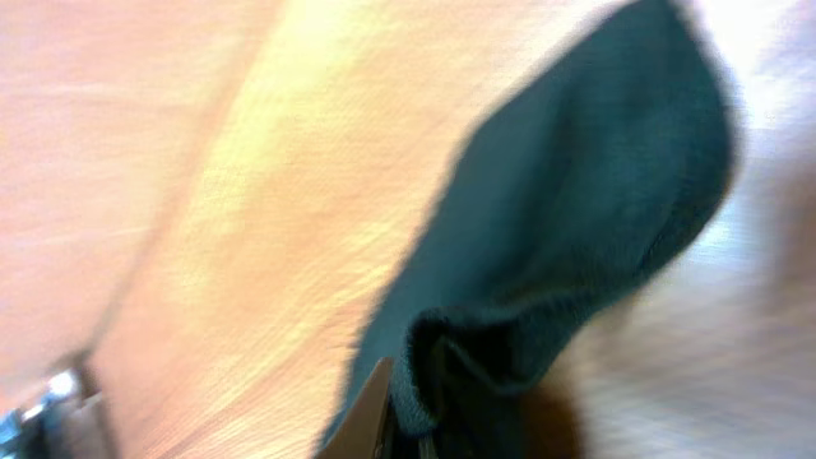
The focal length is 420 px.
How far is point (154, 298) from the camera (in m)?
0.35
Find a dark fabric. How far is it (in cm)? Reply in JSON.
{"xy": [582, 196], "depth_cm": 12.3}
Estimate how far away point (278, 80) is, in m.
0.21
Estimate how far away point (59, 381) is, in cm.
51.4
